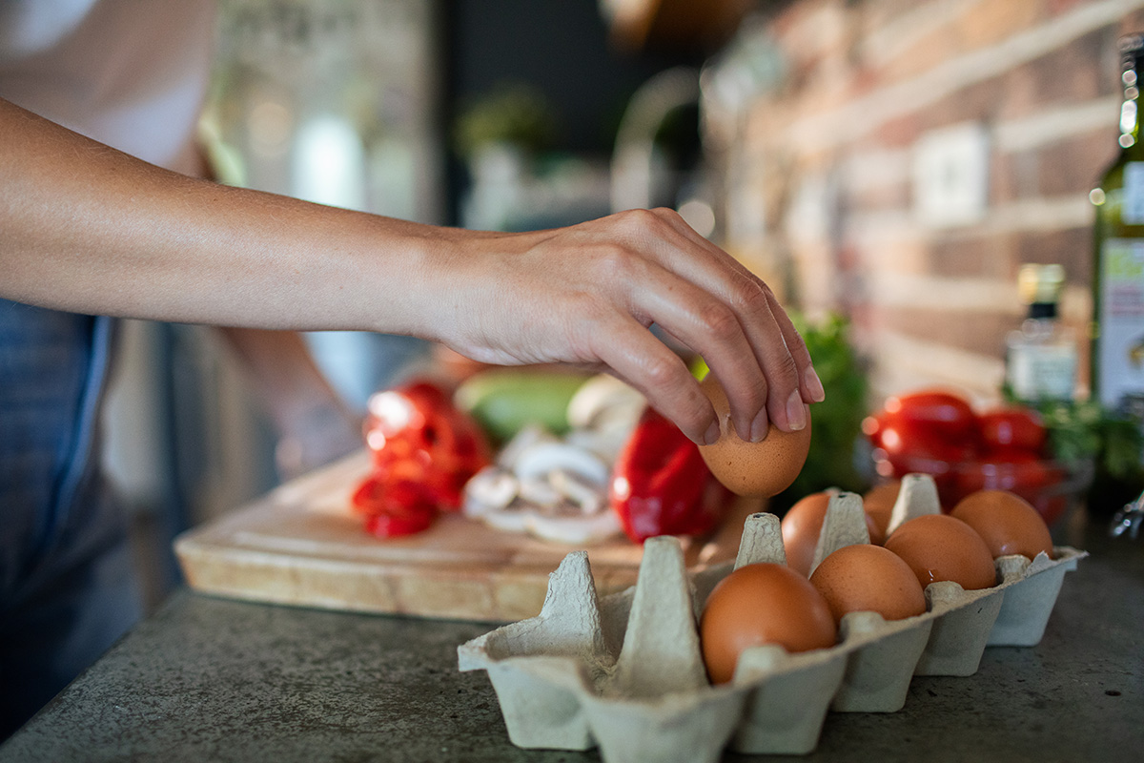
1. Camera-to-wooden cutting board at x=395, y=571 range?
About 481mm from the camera.
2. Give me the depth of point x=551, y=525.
That's 540mm.
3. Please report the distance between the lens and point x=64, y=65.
Its depth is about 559mm.
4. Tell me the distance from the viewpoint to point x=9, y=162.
Roughly 361mm from the viewpoint.
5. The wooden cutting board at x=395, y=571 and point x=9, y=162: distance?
~230mm
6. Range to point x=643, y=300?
Roughly 359mm.
